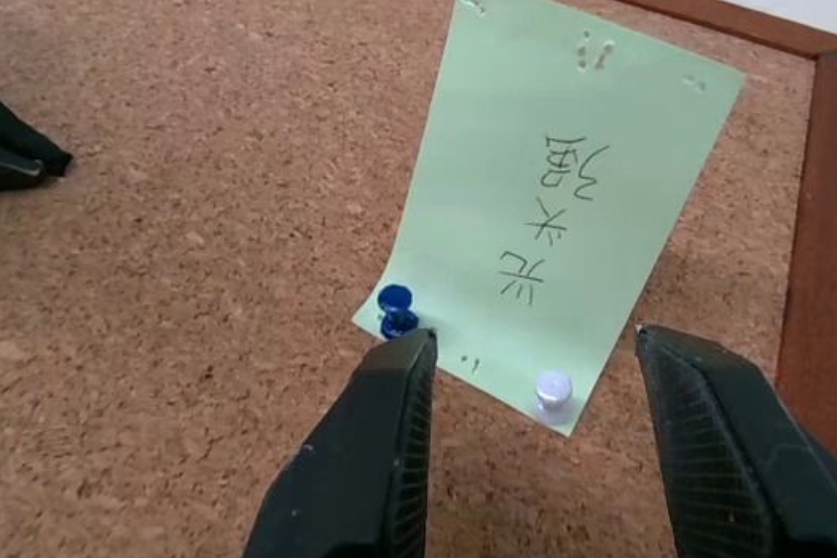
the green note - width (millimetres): 50
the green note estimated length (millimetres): 72
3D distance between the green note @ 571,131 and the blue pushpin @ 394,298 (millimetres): 46
